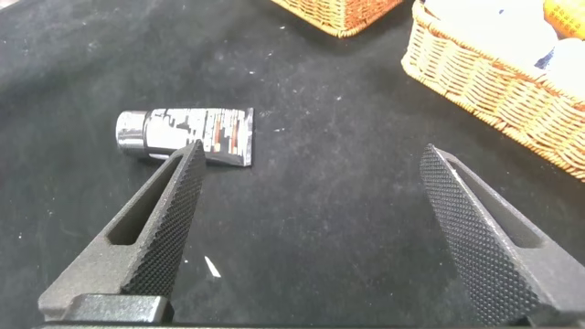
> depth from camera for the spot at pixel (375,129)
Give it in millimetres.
around 293 millimetres
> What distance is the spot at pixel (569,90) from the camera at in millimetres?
around 207 millimetres
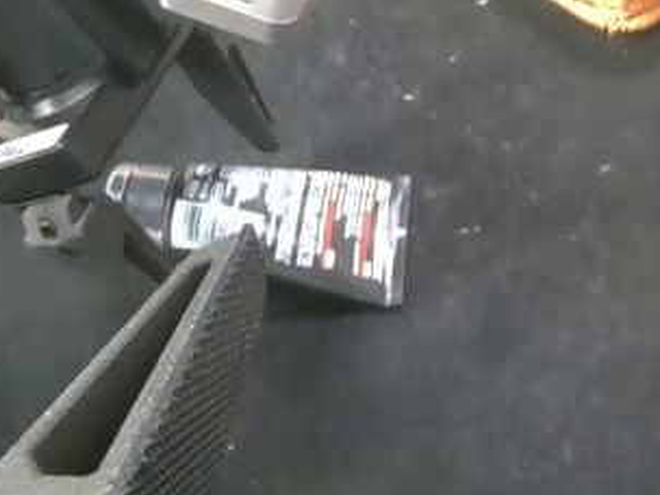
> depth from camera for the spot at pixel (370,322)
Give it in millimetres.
around 303 millimetres
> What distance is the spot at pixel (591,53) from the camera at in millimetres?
around 374 millimetres
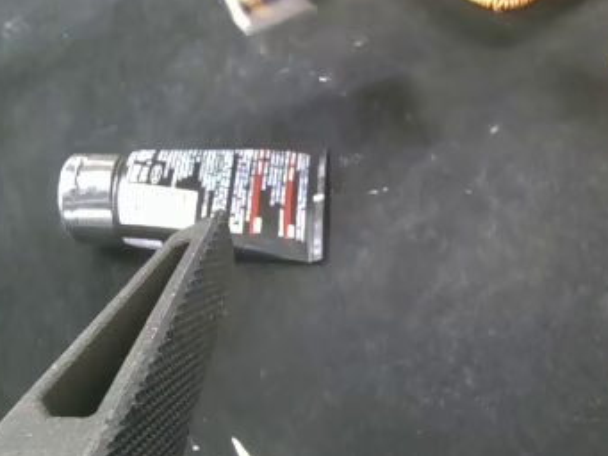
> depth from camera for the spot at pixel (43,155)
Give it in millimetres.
around 395 millimetres
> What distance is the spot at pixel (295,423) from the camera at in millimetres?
around 248 millimetres
